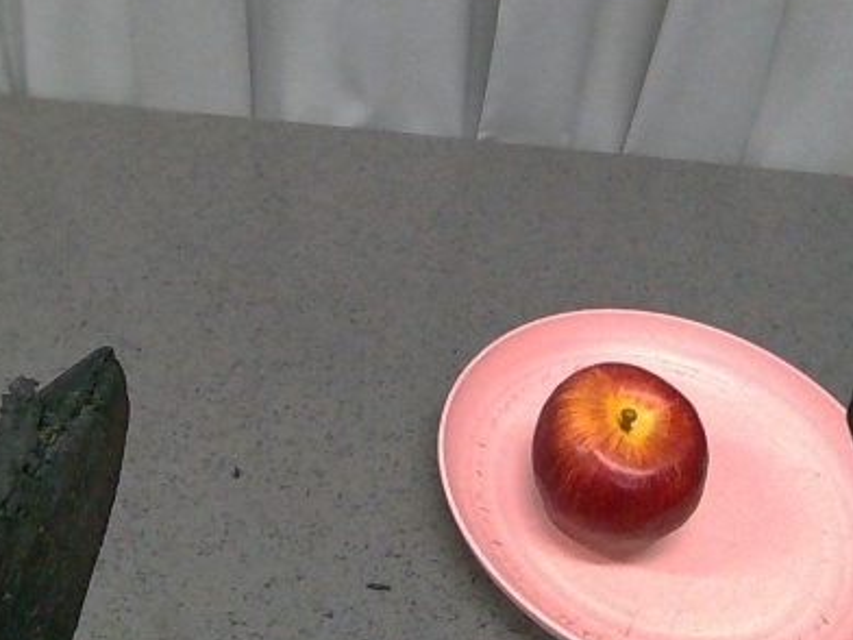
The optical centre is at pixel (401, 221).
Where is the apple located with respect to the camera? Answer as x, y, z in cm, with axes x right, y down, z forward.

[9.5, 9.4, 38.1]

